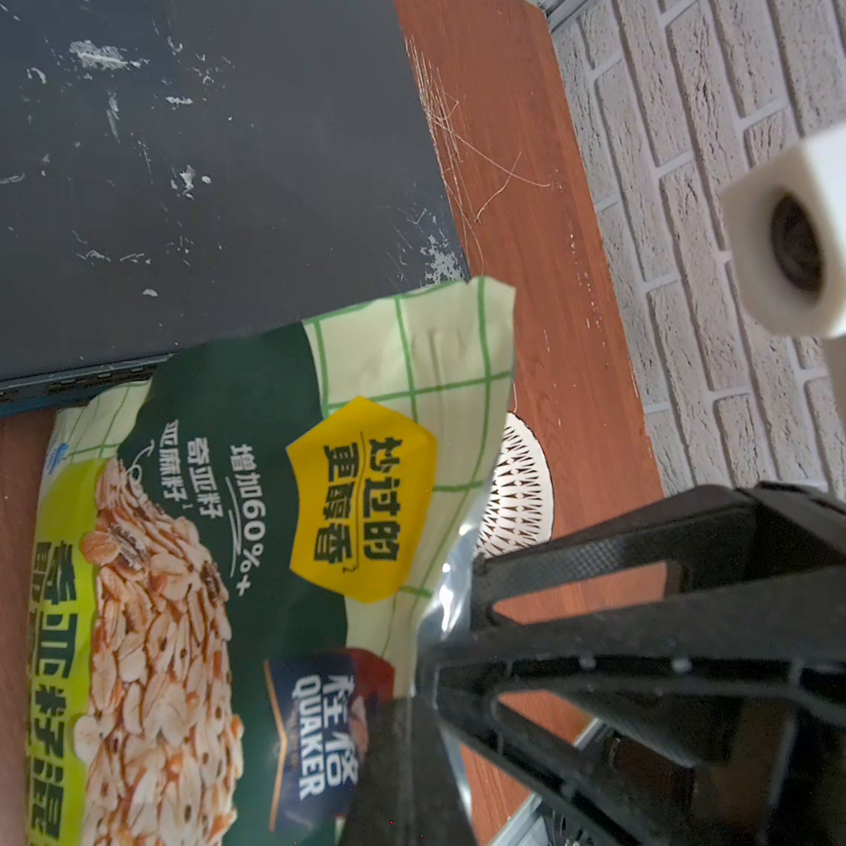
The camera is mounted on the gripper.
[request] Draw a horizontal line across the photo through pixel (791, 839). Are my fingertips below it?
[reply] No
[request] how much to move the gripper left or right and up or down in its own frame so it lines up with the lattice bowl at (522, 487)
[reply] 8.5 cm to the right, 12.1 cm down
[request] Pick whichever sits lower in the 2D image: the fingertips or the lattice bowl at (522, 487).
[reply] The fingertips
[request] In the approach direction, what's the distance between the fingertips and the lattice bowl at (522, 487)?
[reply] Approx. 25.8 cm
